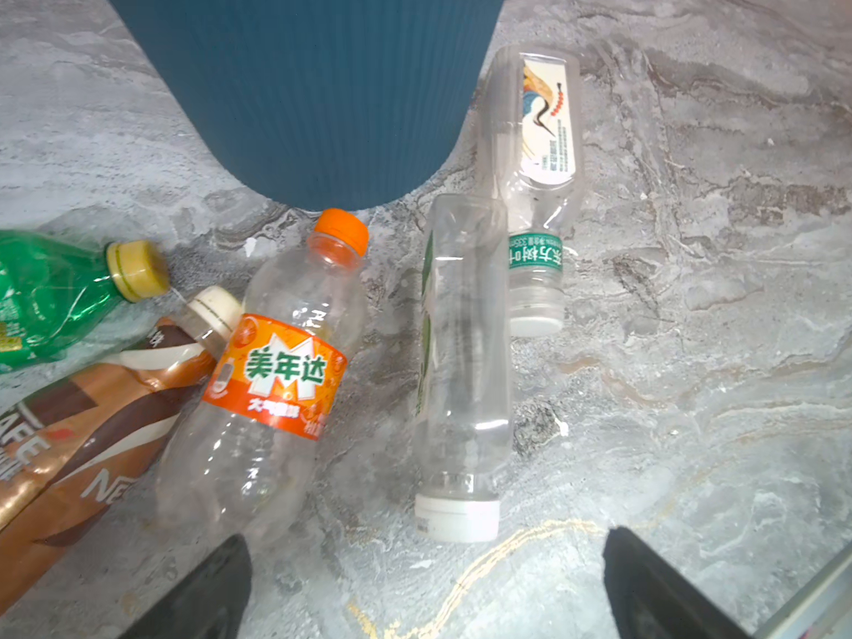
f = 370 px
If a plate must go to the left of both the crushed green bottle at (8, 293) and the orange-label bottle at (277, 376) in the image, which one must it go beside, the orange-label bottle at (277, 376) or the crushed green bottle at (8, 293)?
the crushed green bottle
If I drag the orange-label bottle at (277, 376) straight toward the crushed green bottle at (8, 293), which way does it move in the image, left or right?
left
